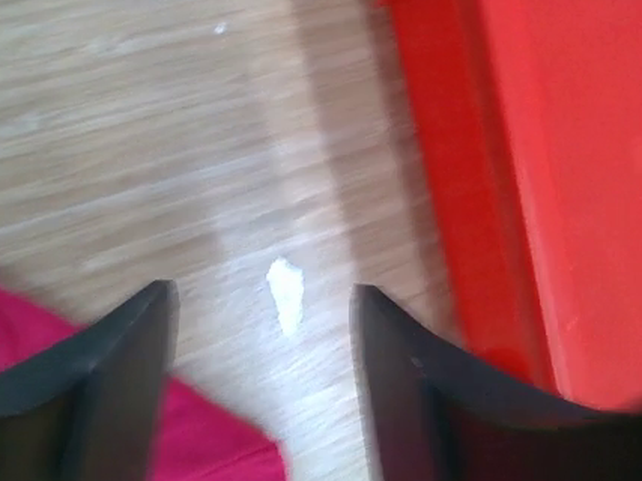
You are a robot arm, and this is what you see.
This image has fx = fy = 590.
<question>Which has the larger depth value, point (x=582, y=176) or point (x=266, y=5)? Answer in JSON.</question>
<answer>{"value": "point (x=582, y=176)"}</answer>
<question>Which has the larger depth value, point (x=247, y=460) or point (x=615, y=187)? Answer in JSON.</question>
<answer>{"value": "point (x=615, y=187)"}</answer>
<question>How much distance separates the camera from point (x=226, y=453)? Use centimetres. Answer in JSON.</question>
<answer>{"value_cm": 21.7}</answer>
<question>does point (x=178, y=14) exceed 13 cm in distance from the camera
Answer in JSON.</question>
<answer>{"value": true}</answer>
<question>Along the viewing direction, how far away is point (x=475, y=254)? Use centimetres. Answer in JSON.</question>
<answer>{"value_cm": 22.5}</answer>
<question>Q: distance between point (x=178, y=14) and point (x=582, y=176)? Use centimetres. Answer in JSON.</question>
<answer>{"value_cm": 19.2}</answer>
